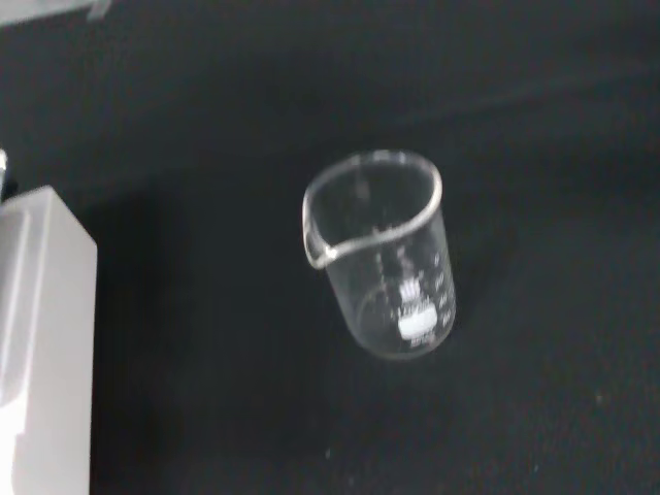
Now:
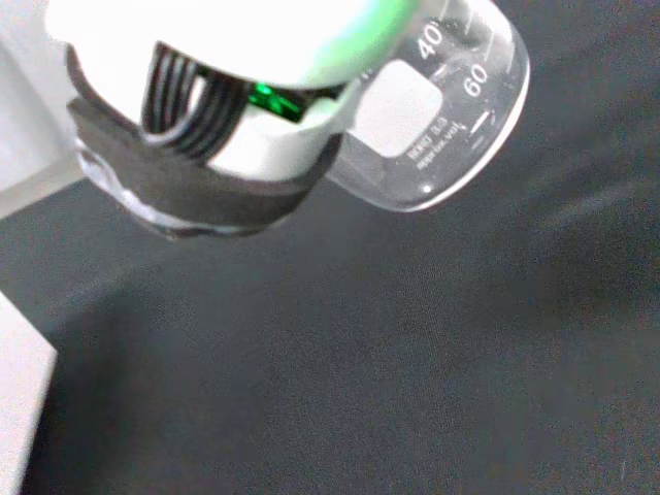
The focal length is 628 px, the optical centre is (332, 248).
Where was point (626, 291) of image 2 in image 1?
[566, 345]
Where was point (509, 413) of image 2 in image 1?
[474, 415]
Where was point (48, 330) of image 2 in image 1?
[77, 211]
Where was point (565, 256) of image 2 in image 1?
[532, 299]
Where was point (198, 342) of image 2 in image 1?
[233, 277]
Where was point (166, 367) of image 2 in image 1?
[206, 293]
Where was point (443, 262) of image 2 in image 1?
hidden
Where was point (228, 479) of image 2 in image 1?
[269, 409]
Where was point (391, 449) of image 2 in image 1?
[391, 419]
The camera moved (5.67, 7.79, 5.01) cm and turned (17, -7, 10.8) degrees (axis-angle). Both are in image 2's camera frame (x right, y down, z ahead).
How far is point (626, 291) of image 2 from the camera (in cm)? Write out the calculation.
In image 1: (566, 345)
Lens distortion: small
Corrected for the turn = (566, 345) rotated by (-17, 7, -10.8) degrees = (720, 500)
Parallax in y = 500 − 291 = 209 px
Pixels from centre = 500 − 248 = 252 px
Depth = (focal length × move down − pixels from centre × move ahead) / parallax = (628 × 7.79 − 252 × 5.01) / 209 = (4892.12 − 1262.52) / 209 = 3629.6 / 209 = 17.4 cm
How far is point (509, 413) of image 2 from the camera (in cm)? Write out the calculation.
In image 1: (474, 415)
Lens distortion: small
Corrected for the turn = (474, 415) rotated by (-17, 7, -10.8) degrees = (637, 605)
Parallax in y = 605 − 413 = 192 px
Pixels from centre = 605 − 248 = 357 px
Depth = (focal length × move down − pixels from centre × move ahead) / parallax = (628 × 7.79 − 357 × 5.01) / 192 = (4892.12 − 1788.57) / 192 = 3103.55 / 192 = 16.2 cm
